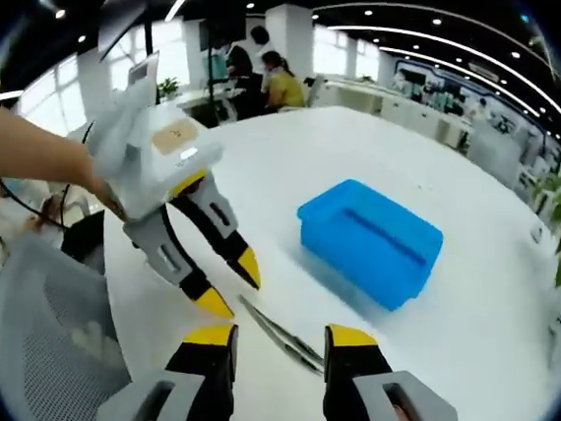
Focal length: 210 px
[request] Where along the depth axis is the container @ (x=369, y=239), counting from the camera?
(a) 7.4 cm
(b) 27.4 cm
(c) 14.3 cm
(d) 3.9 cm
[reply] b
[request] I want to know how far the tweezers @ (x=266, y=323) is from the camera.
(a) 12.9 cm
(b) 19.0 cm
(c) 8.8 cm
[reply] b
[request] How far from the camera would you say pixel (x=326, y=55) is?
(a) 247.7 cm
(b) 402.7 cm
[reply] b
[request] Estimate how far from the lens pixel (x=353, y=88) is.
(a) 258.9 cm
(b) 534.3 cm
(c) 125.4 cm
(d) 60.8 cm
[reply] a
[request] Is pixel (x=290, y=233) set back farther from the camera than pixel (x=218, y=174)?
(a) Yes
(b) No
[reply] b
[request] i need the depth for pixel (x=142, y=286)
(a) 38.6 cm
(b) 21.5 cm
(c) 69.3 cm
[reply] b
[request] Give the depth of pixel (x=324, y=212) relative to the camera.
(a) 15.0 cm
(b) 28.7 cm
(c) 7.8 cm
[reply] b
